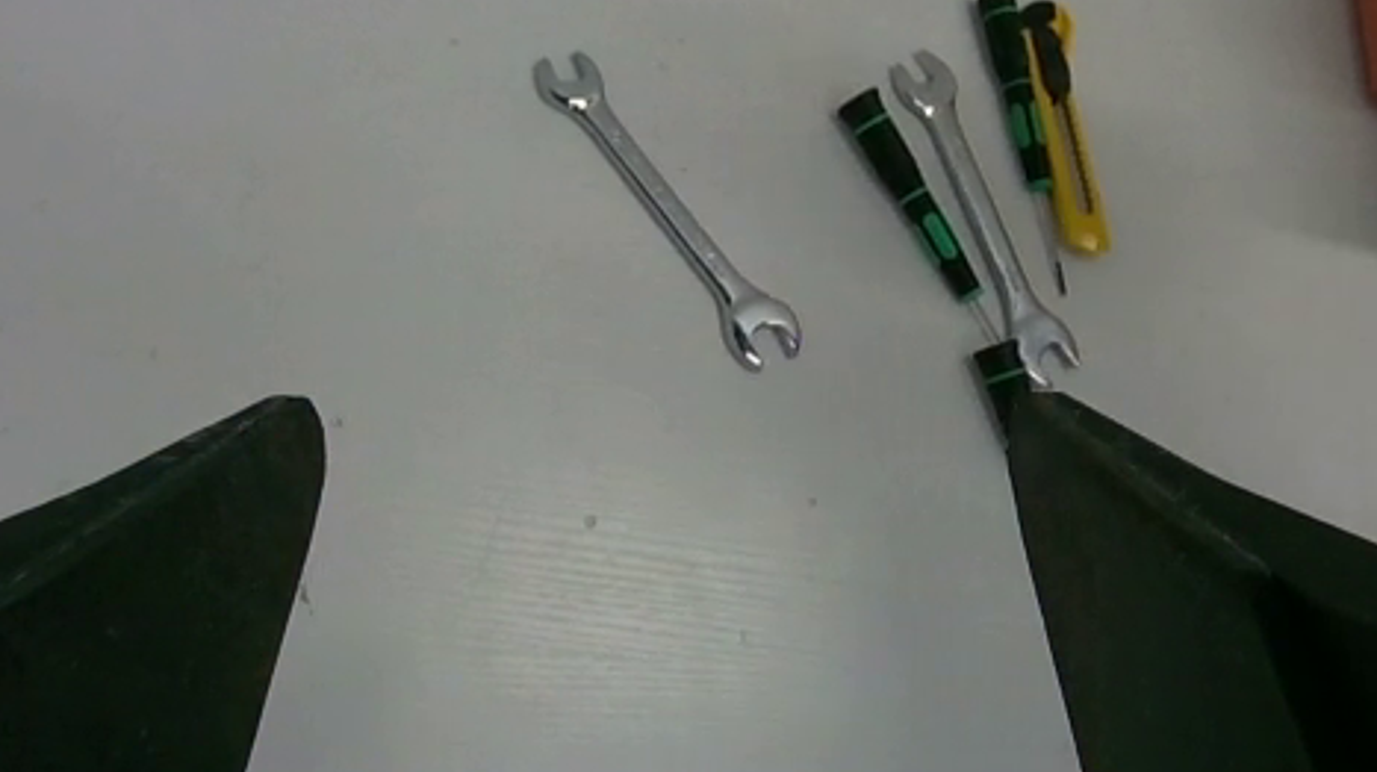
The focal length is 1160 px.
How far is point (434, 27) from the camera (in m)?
0.425
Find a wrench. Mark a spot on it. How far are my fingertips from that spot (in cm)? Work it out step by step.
Where the fingertips would meet: at (660, 417), depth ≈ 14.9 cm
Wrench: at (747, 310), depth ≈ 43.2 cm
Forward = object depth − fingertip depth = 43.2 − 14.9 = 28.3 cm
Right of the fingertips ≈ 2.1 cm
Down from the fingertips ≈ -0.9 cm
Distance = √(forward² + right² + down²) = √(28.3² + 2.1² + (-0.9)²) = 28.4 cm
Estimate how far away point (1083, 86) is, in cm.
53.1
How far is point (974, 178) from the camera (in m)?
0.489
